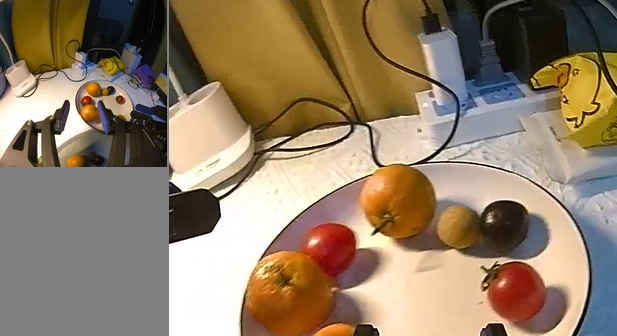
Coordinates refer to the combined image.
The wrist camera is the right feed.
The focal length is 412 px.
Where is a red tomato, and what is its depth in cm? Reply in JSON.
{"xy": [330, 247], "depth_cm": 22.5}
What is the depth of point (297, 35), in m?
0.332
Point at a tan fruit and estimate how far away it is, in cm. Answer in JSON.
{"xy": [457, 226], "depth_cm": 22.1}
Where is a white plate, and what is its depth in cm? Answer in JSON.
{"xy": [568, 251], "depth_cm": 19.4}
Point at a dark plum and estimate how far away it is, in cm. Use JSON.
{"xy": [504, 226], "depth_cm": 21.4}
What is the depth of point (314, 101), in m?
0.403
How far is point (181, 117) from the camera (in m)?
0.344
